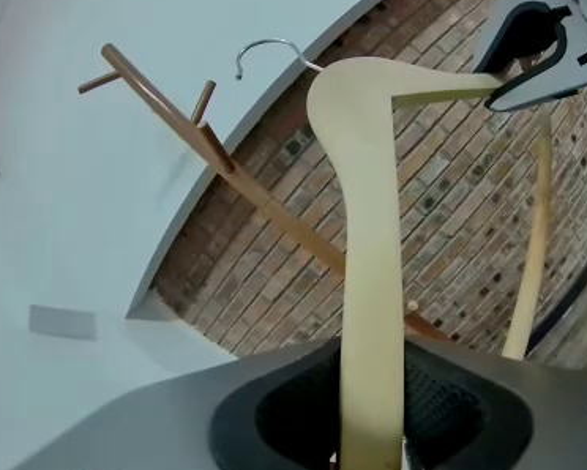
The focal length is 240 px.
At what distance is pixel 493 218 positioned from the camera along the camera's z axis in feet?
1.899

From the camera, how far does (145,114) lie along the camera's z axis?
54.8 centimetres

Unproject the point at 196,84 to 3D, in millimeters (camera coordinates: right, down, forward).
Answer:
(-243, -346, 510)

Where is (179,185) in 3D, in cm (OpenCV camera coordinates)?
(-28.2, -11.7, 57.7)

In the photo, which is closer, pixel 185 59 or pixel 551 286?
pixel 185 59

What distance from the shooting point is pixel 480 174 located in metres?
0.556

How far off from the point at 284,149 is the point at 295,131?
57 millimetres

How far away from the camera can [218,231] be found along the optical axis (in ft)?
2.432

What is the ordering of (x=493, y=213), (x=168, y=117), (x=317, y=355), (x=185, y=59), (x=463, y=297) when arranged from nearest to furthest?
1. (x=317, y=355)
2. (x=168, y=117)
3. (x=185, y=59)
4. (x=493, y=213)
5. (x=463, y=297)

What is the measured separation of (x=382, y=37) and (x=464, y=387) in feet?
2.598

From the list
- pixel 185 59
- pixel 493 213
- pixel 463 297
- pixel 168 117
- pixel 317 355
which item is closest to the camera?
pixel 317 355

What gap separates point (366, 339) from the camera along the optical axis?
0.091m

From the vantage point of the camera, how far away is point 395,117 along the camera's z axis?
571mm

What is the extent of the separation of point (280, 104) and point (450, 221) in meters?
0.606

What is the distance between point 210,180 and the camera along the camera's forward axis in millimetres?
648

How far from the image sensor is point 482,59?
135mm

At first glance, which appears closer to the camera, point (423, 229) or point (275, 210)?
point (275, 210)

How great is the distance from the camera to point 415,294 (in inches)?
26.81

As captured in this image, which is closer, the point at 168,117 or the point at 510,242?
the point at 168,117

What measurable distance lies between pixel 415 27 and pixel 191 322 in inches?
47.53

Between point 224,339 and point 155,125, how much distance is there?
0.702 metres

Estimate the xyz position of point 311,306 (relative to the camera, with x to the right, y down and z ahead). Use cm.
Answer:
(5.2, 22.8, 74.5)

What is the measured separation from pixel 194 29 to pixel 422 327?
0.837 meters
